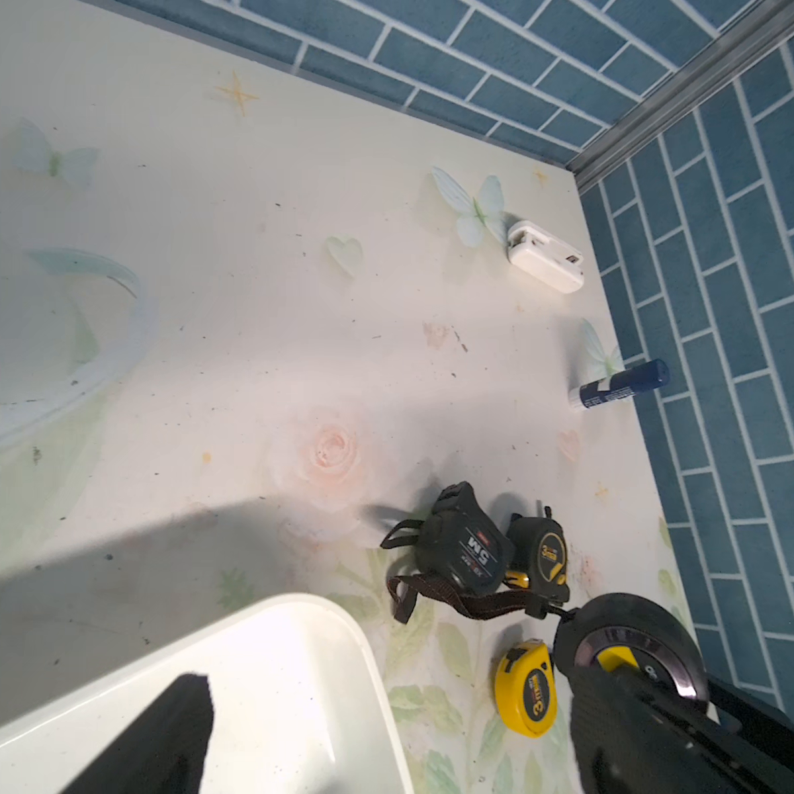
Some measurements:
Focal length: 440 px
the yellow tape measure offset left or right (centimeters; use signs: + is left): -10.9
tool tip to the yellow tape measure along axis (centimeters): 17.1
